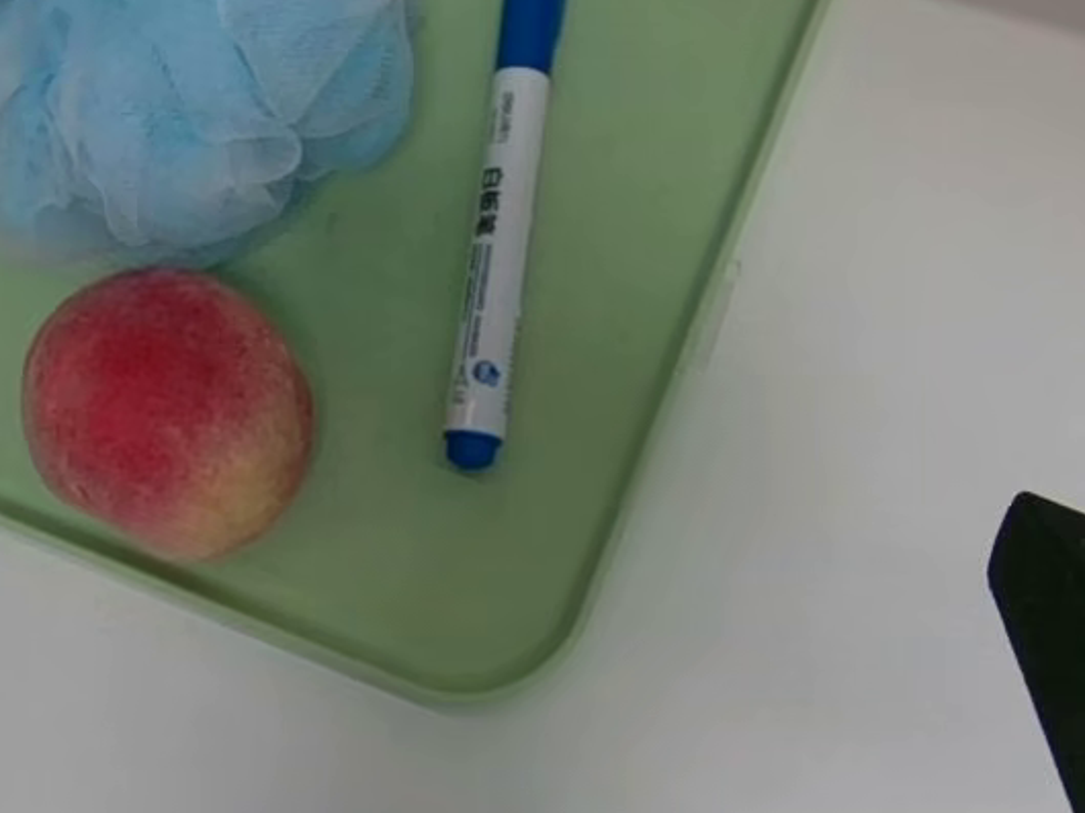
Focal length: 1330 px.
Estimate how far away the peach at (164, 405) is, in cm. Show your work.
Physical size ≈ 7.3 cm
Edges: (39, 332), (299, 484)
Size in pixels = √((299 − 39)² + (484 − 332)²) = 301 px
Distance from the camera = focal length × physical size / size in pixels = 1330 × 7.3 / 301 = 32.3 cm
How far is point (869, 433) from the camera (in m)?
0.34
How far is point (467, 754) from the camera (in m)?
0.35
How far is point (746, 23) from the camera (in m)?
0.36
